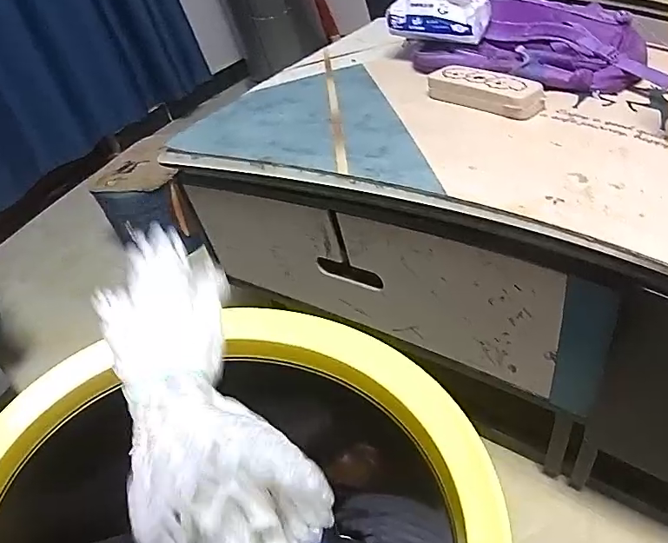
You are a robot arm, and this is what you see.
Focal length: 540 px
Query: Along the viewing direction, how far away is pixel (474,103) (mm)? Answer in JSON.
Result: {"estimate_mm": 655}
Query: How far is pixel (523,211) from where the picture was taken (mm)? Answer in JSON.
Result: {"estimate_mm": 473}
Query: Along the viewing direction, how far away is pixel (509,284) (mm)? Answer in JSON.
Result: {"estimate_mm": 528}
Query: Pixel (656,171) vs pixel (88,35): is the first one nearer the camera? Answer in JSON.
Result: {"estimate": true}
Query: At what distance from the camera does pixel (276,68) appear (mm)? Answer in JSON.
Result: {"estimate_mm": 2187}
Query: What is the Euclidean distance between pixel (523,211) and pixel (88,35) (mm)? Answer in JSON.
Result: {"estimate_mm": 1877}
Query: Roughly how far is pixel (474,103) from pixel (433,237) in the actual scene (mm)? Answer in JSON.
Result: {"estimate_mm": 223}
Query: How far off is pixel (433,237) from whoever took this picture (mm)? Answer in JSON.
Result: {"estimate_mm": 557}
